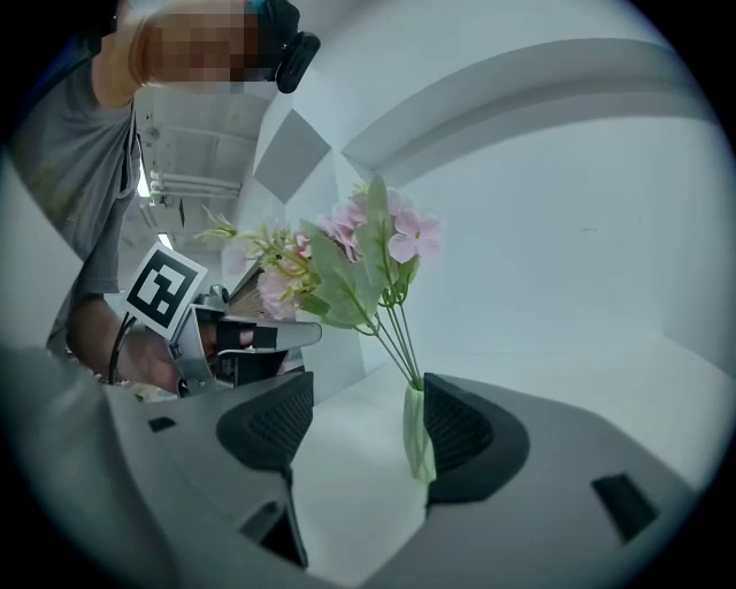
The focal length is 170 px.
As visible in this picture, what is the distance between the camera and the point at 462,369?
45.1cm

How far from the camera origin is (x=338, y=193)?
0.48m

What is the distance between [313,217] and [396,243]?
0.57m

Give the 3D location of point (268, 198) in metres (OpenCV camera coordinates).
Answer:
(-0.785, -0.737, 1.151)

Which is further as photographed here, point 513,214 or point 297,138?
point 297,138

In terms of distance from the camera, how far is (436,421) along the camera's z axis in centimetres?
7.1

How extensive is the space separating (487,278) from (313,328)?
0.42 meters

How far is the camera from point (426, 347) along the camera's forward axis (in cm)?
53.4

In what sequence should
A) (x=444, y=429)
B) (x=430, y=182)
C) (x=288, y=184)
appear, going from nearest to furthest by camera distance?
(x=444, y=429) < (x=430, y=182) < (x=288, y=184)

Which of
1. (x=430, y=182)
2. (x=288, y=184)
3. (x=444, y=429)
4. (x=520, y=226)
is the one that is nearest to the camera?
(x=444, y=429)

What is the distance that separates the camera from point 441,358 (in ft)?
1.63

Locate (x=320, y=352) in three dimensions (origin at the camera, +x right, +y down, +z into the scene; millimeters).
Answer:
(-173, 214, 588)

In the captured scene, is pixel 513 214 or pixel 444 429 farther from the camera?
pixel 513 214

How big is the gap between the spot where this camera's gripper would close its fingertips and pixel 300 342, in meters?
0.10

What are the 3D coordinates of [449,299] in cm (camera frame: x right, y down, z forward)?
(22.7, 2.0, 46.8)

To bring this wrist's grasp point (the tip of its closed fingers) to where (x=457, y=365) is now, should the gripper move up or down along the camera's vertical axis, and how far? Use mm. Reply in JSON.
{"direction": "down", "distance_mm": 163}

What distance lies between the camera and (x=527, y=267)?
1.059ft

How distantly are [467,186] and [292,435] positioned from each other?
56.8 centimetres

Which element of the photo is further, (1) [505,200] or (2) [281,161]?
(2) [281,161]

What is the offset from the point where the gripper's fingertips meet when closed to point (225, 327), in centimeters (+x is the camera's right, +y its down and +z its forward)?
(-12.6, -2.1, 2.7)

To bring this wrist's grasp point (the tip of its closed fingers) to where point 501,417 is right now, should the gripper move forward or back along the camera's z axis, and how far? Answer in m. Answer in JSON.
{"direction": "back", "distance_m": 0.065}

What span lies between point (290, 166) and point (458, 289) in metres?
0.76

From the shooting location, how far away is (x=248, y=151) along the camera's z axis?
5.343ft

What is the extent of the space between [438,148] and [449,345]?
60.1cm

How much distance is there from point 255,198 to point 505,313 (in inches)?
80.67

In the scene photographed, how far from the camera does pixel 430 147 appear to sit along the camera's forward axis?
1.428ft

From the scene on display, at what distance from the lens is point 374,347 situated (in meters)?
0.49
